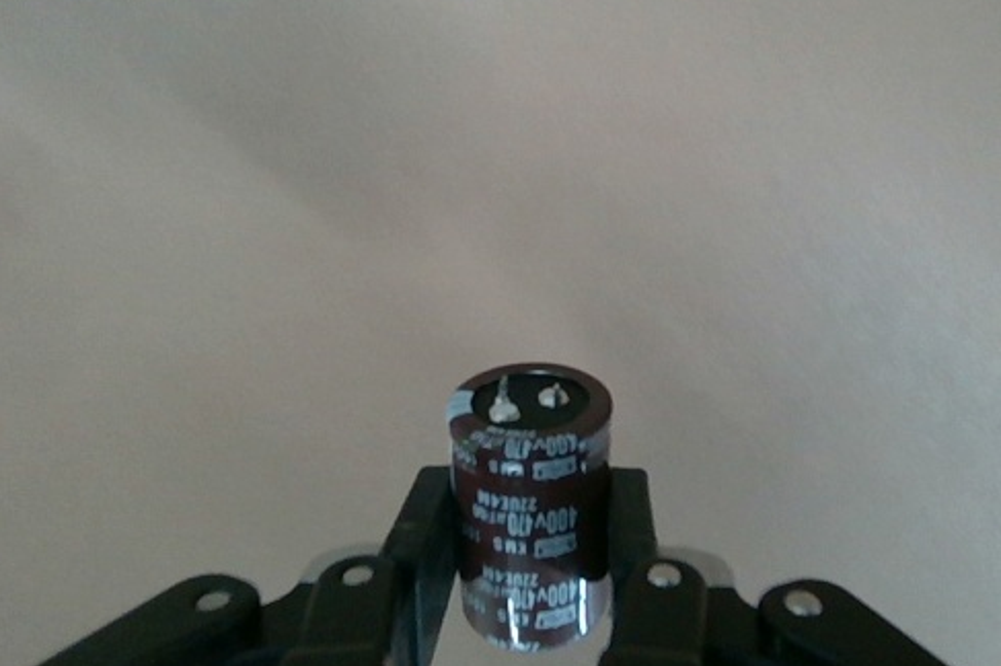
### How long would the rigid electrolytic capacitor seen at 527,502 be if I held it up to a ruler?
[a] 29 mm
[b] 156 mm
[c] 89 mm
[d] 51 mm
[d]

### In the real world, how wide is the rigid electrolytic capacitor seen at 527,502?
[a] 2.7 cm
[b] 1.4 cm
[a]

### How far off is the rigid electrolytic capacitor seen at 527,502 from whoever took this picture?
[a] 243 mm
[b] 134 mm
[b]

